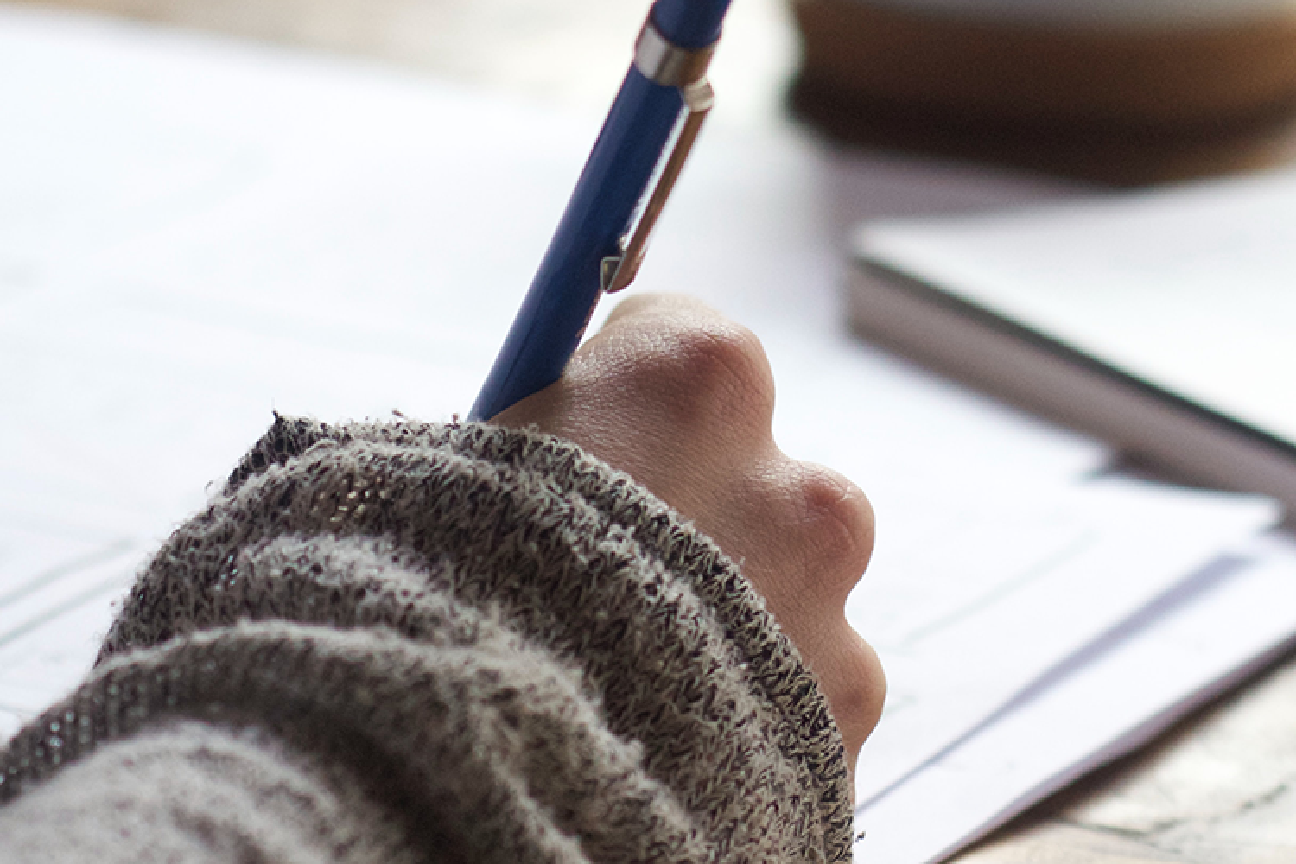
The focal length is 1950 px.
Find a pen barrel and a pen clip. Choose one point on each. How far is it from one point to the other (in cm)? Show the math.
Pen barrel: pixel (583, 244), depth ≈ 32.8 cm
Pen clip: pixel (676, 154), depth ≈ 32.5 cm
Offset in the image plane ≈ 2.1 cm
Depth offset = 32.8 - 32.5 = 0.3 cm
Distance = sqrt(offset in the image plane^2 + depth offset^2) = sqrt(2.1^2 + 0.3^2) = 2.1 cm
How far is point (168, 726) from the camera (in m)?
0.271
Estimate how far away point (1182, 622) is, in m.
0.414
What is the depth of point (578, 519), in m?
0.294
